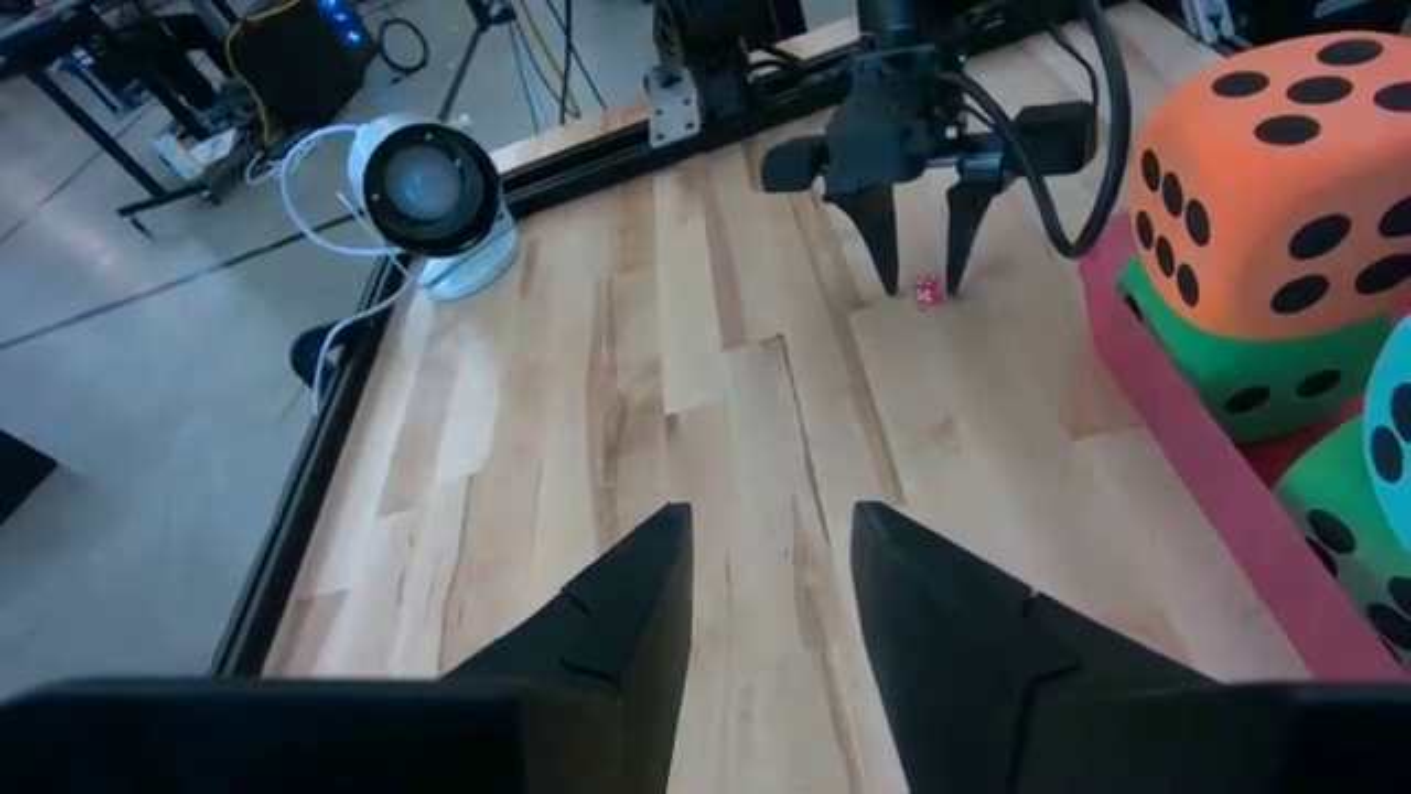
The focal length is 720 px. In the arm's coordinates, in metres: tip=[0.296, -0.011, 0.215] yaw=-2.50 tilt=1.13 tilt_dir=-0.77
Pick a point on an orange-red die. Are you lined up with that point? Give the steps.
Orange-red die: pixel (1271, 153)
Where the gripper would land if lowered straight down: below the picture
Error right in the picture ≈ 0.145 m
Error up in the picture ≈ 0.137 m
Picture right, in the arm's axes = (cos(yaw), sin(yaw)) = (cos(-2.50), sin(-2.50)) = (-0.801, -0.598)
Picture up, in the arm's axes = (-sin(yaw), cos(yaw)) = (0.598, -0.801)
Move = error right × picture right + error up × picture up = 0.145 × (-0.801, -0.598) + 0.137 × (0.598, -0.801) = (-0.034, -0.196) m
Goal = tip + move = (0.296, -0.011) + (-0.034, -0.196) = (0.262, -0.207) m
Distance to move = √((-0.034)² + (-0.196)²) = 0.199 m
Lined up (within 0.02 m)? 0.199 ≥ 0.02, so no
